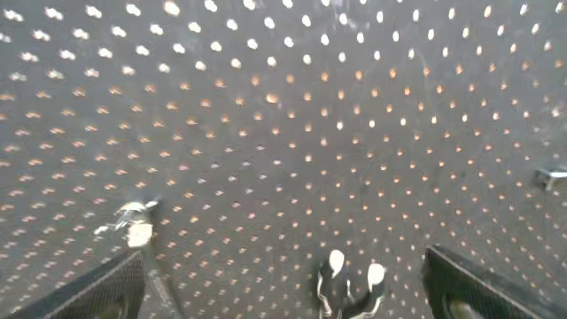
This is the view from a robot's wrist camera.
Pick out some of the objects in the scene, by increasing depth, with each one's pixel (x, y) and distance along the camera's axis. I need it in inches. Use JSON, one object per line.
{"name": "silver metal clip", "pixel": [134, 214], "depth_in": 8.7}
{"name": "silver metal clip", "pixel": [547, 177], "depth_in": 10.1}

